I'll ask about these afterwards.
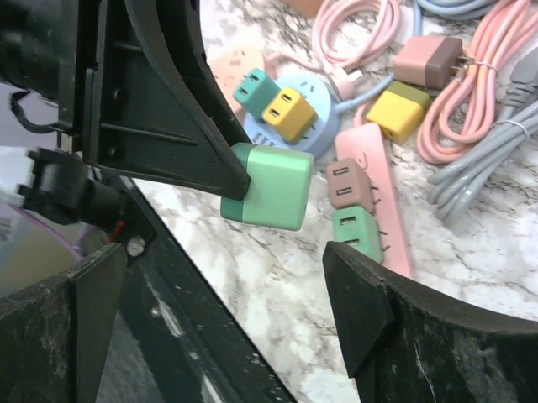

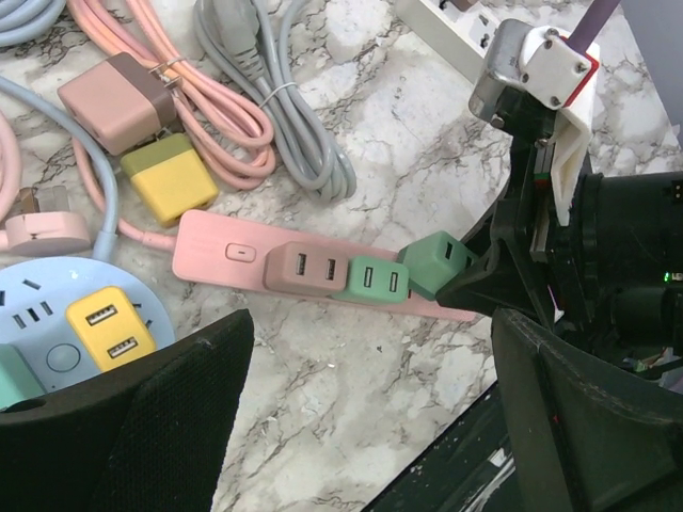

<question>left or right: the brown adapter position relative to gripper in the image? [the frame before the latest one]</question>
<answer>right</answer>
